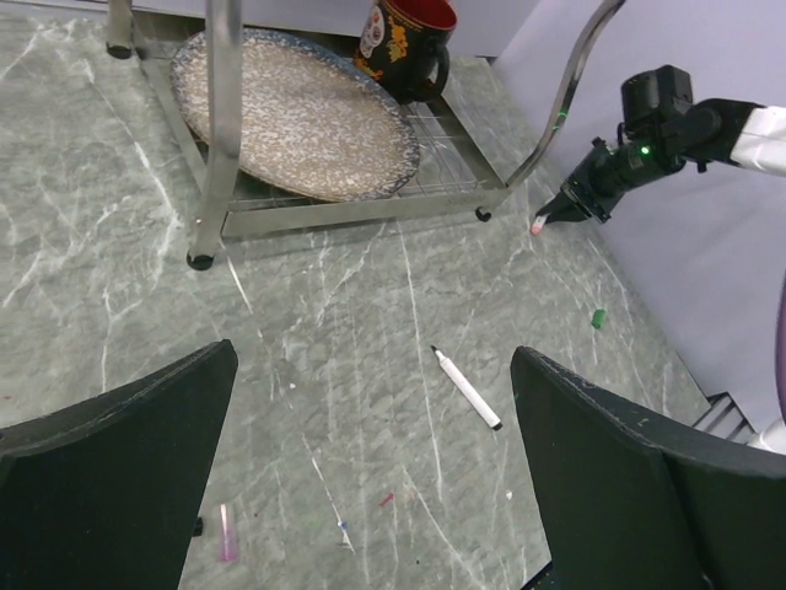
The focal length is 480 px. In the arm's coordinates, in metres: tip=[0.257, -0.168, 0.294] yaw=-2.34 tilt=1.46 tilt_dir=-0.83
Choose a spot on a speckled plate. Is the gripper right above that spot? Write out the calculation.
Speckled plate: at (328, 135)
Where the gripper would land: (214, 497)
Error right in the image ≈ 0.038 m
Error up in the image ≈ 0.369 m
Image right, in the arm's axes = (cos(yaw), sin(yaw)) = (cos(-2.34), sin(-2.34)) = (-0.696, -0.718)
Image up, in the arm's axes = (-sin(yaw), cos(yaw)) = (0.718, -0.696)
Move = error right * image right + error up * image up = 0.038 * (-0.696, -0.718) + 0.369 * (0.718, -0.696) = (0.238, -0.284) m
Target = tip + move = (0.257, -0.168) + (0.238, -0.284) = (0.495, -0.452) m
Distance to move = sqrt(0.238^2 + (-0.284)^2) = 0.371 m
Lined up (within 0.02 m)? 0.371 >= 0.02, so no
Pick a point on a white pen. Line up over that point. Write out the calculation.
White pen: at (446, 363)
Where the gripper would land: (214, 497)
Error right in the image ≈ 0.207 m
Error up in the image ≈ 0.152 m
Image right, in the arm's axes = (cos(yaw), sin(yaw)) = (cos(-2.34), sin(-2.34)) = (-0.696, -0.718)
Image up, in the arm's axes = (-sin(yaw), cos(yaw)) = (0.718, -0.696)
Move = error right * image right + error up * image up = 0.207 * (-0.696, -0.718) + 0.152 * (0.718, -0.696) = (-0.035, -0.254) m
Target = tip + move = (0.257, -0.168) + (-0.035, -0.254) = (0.222, -0.422) m
Distance to move = sqrt((-0.035)^2 + (-0.254)^2) = 0.256 m
Lined up before moving (within 0.02 m)? 0.256 >= 0.02, so no
